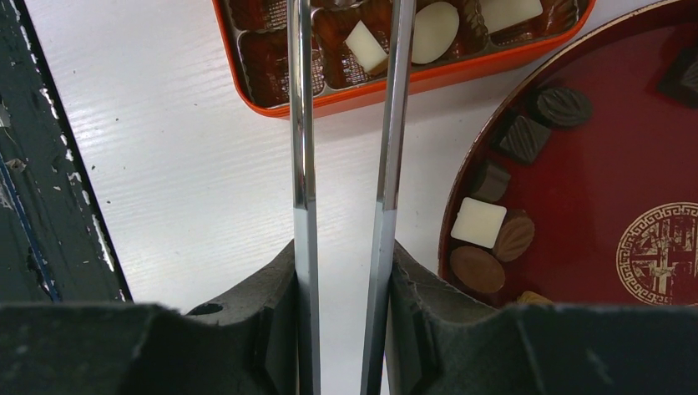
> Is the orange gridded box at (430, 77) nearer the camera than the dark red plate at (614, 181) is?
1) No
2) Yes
2)
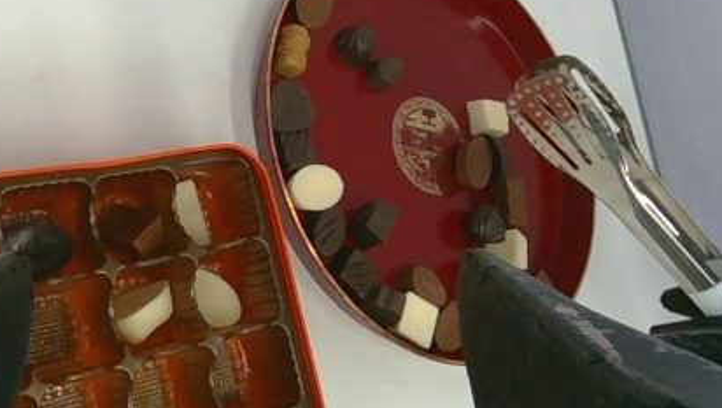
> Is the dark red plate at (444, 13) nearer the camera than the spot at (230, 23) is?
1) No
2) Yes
1)
